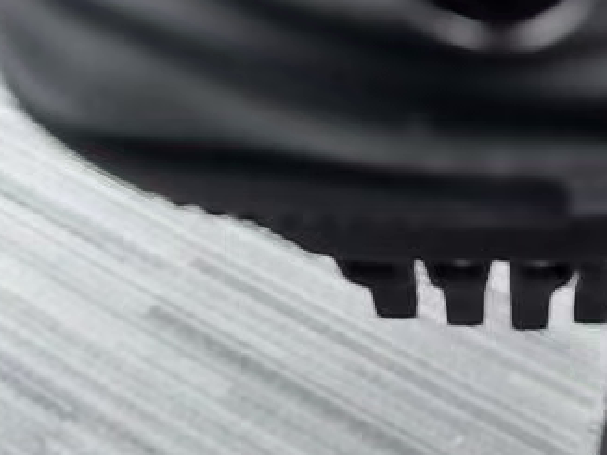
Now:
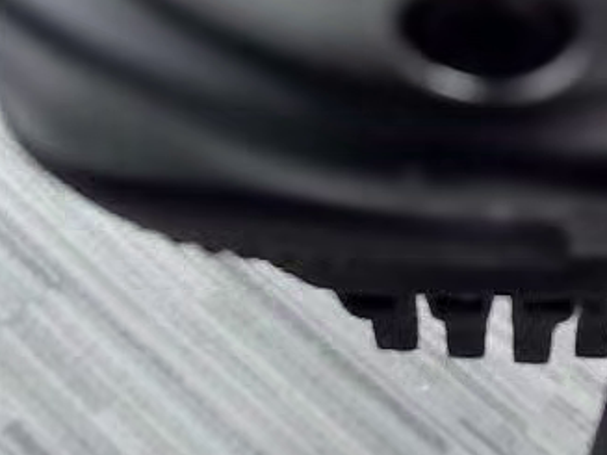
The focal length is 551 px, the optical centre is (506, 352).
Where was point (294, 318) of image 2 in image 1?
[314, 398]
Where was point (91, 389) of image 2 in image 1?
out of view
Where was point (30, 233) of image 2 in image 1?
[34, 368]
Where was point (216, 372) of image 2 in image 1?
out of view
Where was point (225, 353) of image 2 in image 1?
[254, 449]
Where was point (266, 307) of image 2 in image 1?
[284, 393]
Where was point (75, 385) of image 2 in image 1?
out of view
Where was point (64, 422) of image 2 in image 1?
out of view
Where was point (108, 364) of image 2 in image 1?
out of view
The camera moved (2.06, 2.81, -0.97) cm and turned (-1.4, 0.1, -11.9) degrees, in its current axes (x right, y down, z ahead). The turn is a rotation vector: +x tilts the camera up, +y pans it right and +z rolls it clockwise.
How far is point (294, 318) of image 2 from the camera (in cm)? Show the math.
Match in image 1: (314, 398)
Lens distortion: small
Without the rotation = (314, 398) rotated by (1.4, -0.1, 11.9) degrees = (309, 344)
Parallax in y = 344 − 318 = 26 px
Pixels from centre = 344 − 352 = -8 px
Depth = (focal length × move down − pixels from centre × move ahead) ÷ parallax = (551 × 2.81 − (-8) × (-0.97)) ÷ 26 = (1548.31 − 7.76) ÷ 26 = 1540.55 ÷ 26 = 59.3 cm
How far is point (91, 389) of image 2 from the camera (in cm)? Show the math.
Match in image 1: out of view, so can't triangulate
Depth by eye ≈ 54.8 cm
